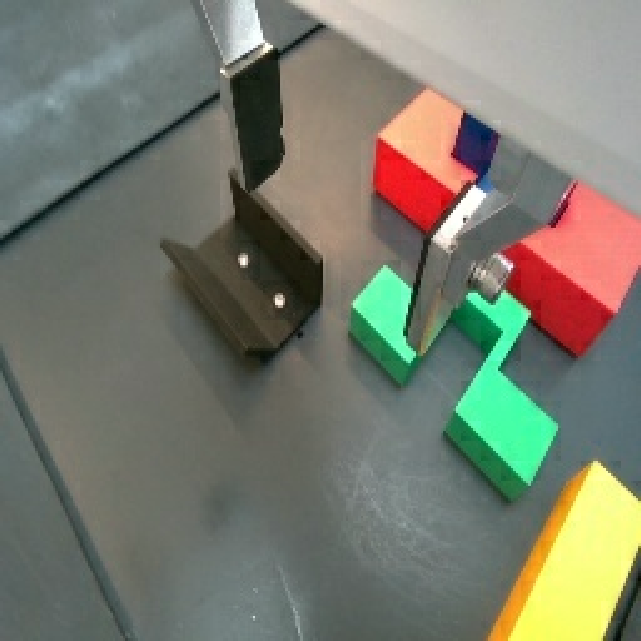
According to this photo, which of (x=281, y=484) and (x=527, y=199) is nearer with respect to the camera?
(x=527, y=199)

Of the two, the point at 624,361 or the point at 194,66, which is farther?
the point at 194,66

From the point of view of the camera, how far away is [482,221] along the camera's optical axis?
0.100 m

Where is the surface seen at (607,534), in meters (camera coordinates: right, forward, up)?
(0.184, 0.242, -0.101)

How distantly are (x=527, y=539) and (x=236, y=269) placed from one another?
29.0 centimetres

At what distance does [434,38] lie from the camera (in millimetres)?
65

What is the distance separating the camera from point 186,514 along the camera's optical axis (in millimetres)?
285

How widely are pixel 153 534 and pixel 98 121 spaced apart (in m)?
0.352

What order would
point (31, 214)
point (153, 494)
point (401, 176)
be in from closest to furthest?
point (153, 494)
point (401, 176)
point (31, 214)

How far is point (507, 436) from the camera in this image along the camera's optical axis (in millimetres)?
277

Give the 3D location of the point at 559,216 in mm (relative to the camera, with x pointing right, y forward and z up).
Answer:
(211, 331, 67)

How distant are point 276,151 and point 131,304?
0.806 ft

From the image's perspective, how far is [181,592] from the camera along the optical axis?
0.263 meters

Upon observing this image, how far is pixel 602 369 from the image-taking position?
33.3cm

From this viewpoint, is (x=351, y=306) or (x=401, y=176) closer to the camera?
(x=351, y=306)

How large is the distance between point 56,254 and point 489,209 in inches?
16.78

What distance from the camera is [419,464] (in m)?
0.299

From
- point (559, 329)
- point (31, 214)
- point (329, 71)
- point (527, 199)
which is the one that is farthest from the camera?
point (329, 71)

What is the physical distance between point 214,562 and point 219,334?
14.3cm

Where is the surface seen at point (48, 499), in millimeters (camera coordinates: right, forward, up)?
(-190, 278, -97)

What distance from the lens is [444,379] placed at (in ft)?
1.084

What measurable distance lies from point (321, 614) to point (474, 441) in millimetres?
141

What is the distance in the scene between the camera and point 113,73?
17.43 inches
